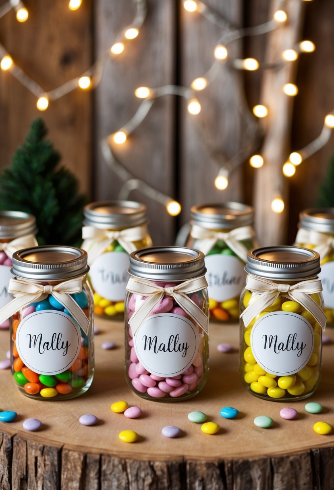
I want to know how far the handwritten name label at pixel <282, 342> is from the camera. Roughly 74.5 centimetres.
I want to know how far the round white label at pixel <166, 344> is from the camera. Roughly 74.3 centimetres.
I want to know how far the glass jar at pixel <281, 324> is from the camera. Roughly 74.6 centimetres.
I want to know how far the jar filled with green candy at pixel <223, 253> is from the camera. Roughly 91.8 centimetres.
